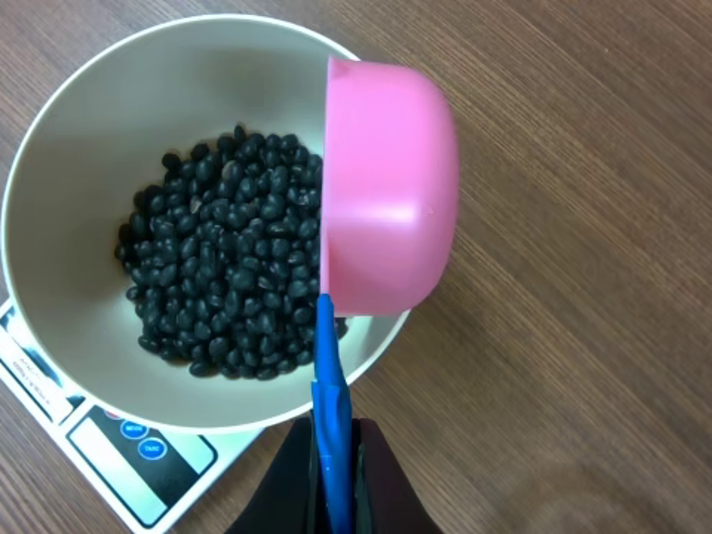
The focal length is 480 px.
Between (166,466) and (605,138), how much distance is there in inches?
12.35

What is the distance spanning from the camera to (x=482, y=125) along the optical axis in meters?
0.299

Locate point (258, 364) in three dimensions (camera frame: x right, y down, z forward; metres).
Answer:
(-0.044, 0.044, 0.217)

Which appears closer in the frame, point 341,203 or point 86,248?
point 341,203

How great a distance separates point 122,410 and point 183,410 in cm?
2.3

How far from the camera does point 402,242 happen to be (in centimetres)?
12.8

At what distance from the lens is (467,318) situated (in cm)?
27.8

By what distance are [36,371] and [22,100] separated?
0.579 feet

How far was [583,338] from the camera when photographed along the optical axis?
0.277 meters

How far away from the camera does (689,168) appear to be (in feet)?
0.968

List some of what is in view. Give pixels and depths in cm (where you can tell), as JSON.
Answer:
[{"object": "scale", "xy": [37, 370]}, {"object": "pink round plastic scoop", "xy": [378, 187], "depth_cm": 12.5}, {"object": "narrow blue handle", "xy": [330, 401], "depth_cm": 7.9}, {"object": "bowl", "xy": [48, 163], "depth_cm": 19.4}]

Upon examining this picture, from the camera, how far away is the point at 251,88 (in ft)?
0.754

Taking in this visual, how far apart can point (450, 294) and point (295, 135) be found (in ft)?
0.406

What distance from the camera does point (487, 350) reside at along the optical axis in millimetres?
275

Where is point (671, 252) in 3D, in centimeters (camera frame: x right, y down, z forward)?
(18.4, -0.8, 28.6)

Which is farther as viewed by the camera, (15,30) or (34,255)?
(15,30)

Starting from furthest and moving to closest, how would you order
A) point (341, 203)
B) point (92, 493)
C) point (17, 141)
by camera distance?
1. point (17, 141)
2. point (92, 493)
3. point (341, 203)

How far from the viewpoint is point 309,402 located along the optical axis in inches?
6.65
